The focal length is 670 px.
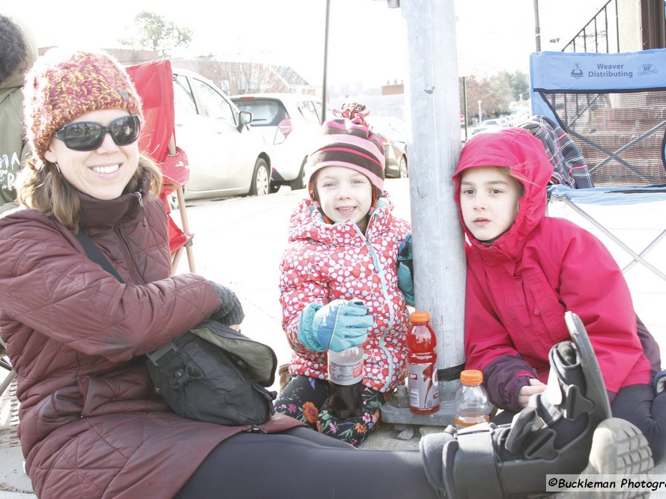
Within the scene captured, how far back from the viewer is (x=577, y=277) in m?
2.22

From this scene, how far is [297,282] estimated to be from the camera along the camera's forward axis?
102 inches

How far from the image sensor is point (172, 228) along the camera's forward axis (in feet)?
11.7

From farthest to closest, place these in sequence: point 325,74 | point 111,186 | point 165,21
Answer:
point 165,21 → point 325,74 → point 111,186

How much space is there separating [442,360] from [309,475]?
3.25ft

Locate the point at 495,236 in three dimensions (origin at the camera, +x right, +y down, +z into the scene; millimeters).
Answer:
(583, -48, 2395)

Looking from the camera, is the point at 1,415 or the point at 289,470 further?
the point at 1,415

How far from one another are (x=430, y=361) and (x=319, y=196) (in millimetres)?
815

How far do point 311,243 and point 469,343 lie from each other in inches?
28.6

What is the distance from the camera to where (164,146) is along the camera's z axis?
3617mm

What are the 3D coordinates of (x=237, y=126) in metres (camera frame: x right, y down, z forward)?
(-1.45, -1.88, 10.10)

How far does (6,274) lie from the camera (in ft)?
5.94

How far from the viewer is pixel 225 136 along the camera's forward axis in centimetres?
975

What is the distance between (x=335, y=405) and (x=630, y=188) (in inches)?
72.8

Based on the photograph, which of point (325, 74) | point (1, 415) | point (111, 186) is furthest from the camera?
point (325, 74)

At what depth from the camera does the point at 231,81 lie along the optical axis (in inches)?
1843

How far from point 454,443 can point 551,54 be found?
3132mm

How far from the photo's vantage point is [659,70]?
13.3ft

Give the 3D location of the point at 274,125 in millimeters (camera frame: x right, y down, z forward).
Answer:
(-1088, -2313, 12354)

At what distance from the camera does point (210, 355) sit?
6.43ft

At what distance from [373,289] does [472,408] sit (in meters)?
0.57

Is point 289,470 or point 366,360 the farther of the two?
point 366,360

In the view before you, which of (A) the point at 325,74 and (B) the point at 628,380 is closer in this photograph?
(B) the point at 628,380
